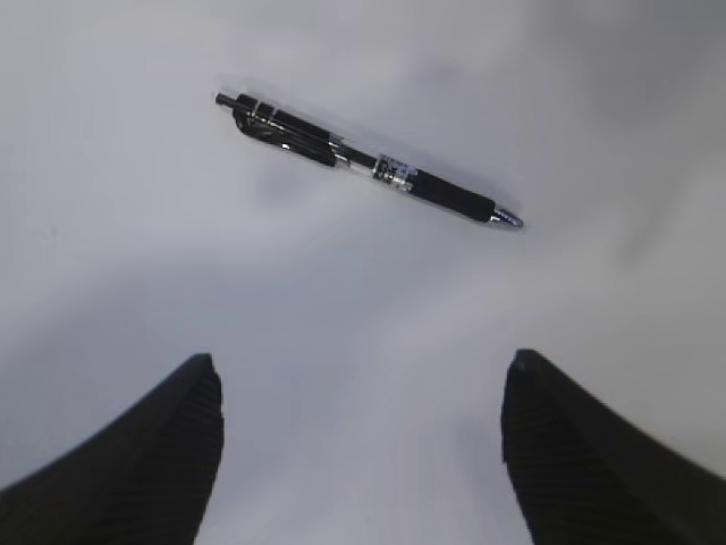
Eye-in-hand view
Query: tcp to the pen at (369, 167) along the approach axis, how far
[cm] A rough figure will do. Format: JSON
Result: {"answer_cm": 14}
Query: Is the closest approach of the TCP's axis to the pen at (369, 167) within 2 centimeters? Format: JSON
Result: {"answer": true}
